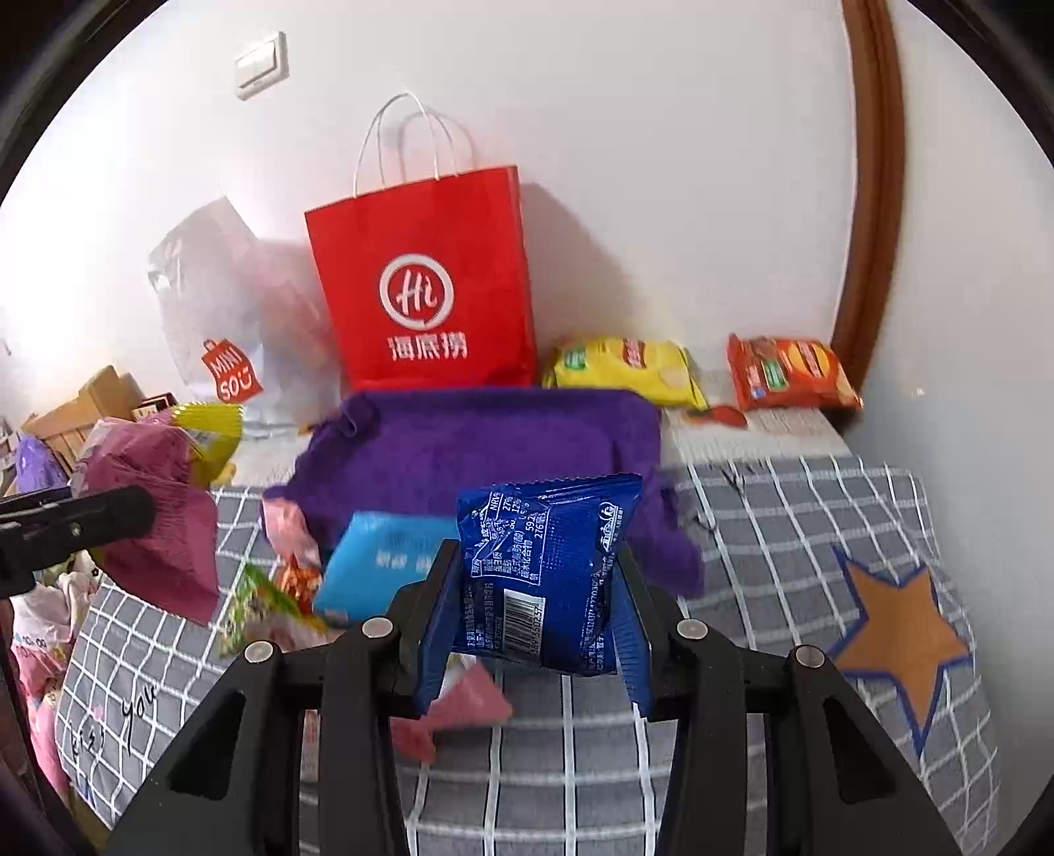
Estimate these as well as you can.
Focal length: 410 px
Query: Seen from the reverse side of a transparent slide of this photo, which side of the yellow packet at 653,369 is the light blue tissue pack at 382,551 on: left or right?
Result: right
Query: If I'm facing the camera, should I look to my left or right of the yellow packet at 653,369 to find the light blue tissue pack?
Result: right
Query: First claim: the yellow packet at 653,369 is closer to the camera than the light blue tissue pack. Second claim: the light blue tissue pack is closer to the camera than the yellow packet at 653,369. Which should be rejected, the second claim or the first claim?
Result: the first claim
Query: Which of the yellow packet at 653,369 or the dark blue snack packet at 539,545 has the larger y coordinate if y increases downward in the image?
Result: the dark blue snack packet
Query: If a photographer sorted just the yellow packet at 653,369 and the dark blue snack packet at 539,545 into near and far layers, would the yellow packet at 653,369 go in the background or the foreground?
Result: the background
